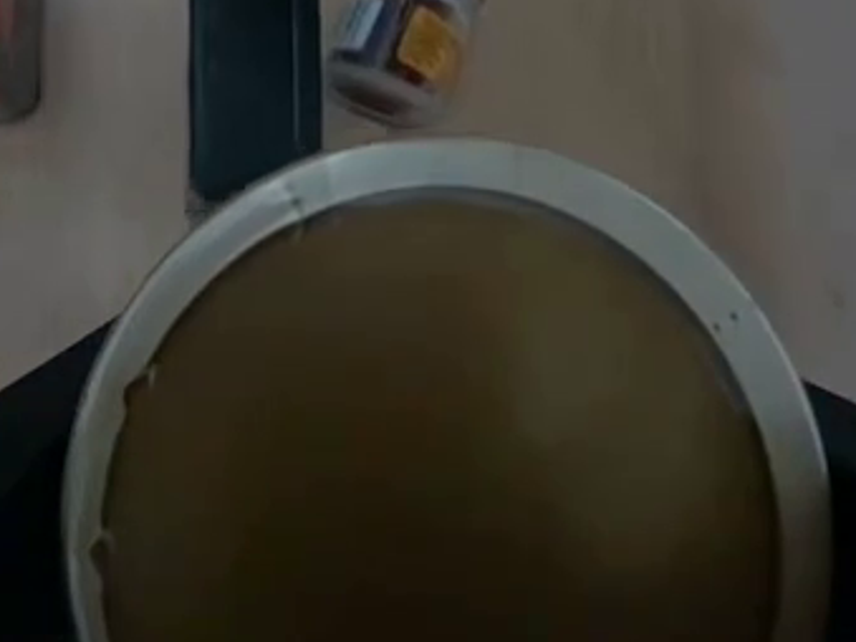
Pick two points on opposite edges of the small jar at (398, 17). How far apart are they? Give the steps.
True span: about 3.7 cm
Edges: (359, 0), (468, 47)
Span in pixels = sqrt((468 - 359)^2 + (47 - 0)^2) = 119 px
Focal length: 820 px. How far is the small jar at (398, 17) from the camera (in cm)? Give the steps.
Distance from the camera = focal length * true span / span in pixels = 820 * 3.7 / 119 = 25.5 cm
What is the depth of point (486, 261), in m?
0.061
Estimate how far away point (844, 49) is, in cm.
31.3
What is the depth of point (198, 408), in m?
0.061
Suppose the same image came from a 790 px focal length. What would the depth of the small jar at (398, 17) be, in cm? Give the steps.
Distance from the camera = focal length * true span / span in pixels = 790 * 3.7 / 119 = 24.6 cm
